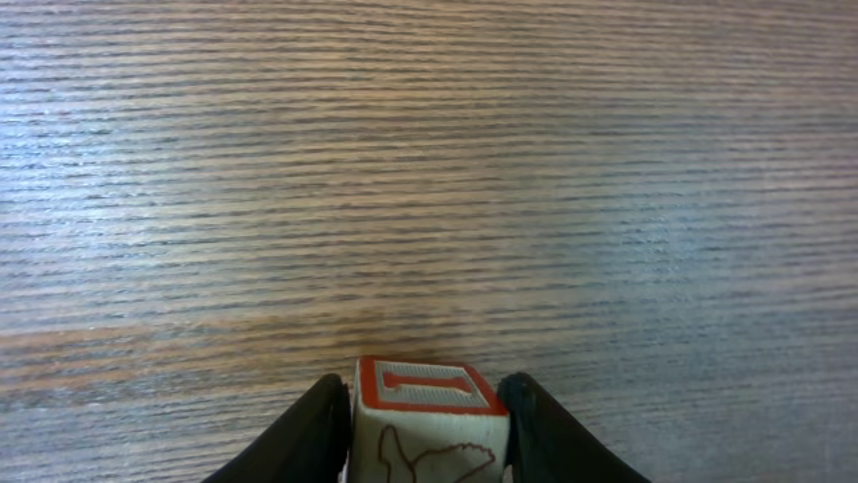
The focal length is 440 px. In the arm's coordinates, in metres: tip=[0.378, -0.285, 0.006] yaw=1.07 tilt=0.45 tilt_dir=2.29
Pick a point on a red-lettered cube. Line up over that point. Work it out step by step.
Red-lettered cube: pixel (429, 428)
Spot straight below the gripper: (424, 396)
Offset right in the image ≈ -0.002 m
Offset up in the image ≈ 0.001 m
Image right, in the arm's axes = (cos(yaw), sin(yaw)) = (cos(1.07), sin(1.07)) = (0.480, 0.877)
Image up, in the arm's axes = (-sin(yaw), cos(yaw)) = (-0.877, 0.480)
Move = offset right × image right + offset up × image up = -0.002 × (0.480, 0.877) + 0.001 × (-0.877, 0.480) = (-0.002, -0.001) m
Goal = tip + move = (0.378, -0.285) + (-0.002, -0.001) = (0.376, -0.286) m
Length of the move = √((-0.002)² + (-0.001)²) = 0.002 m
Lined up already (within 0.02 m)? 0.002 < 0.02, so yes
